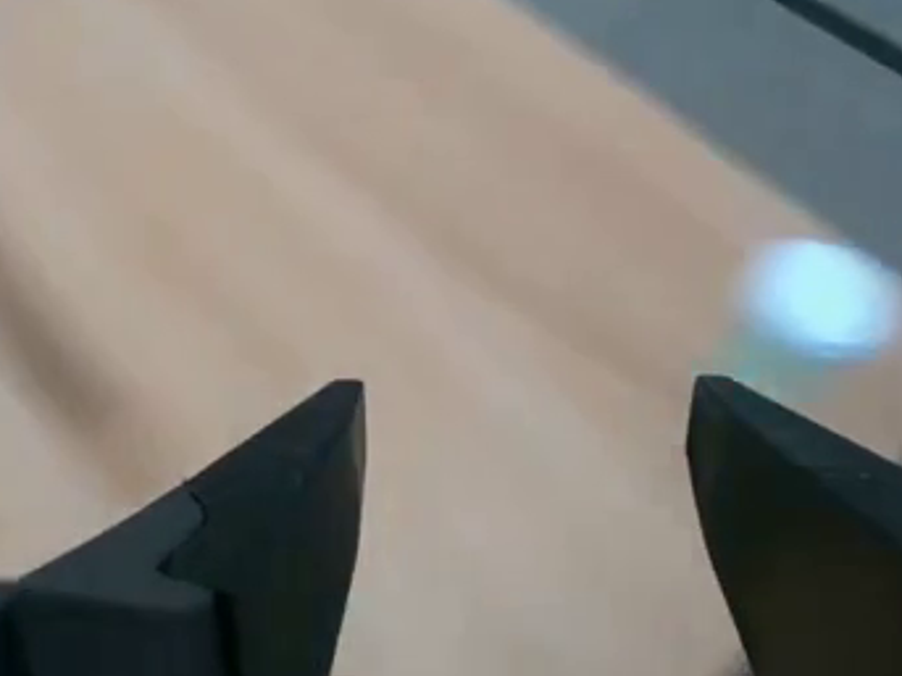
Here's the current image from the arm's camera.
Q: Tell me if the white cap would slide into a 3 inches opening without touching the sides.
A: yes
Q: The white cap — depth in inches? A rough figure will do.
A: 10 inches
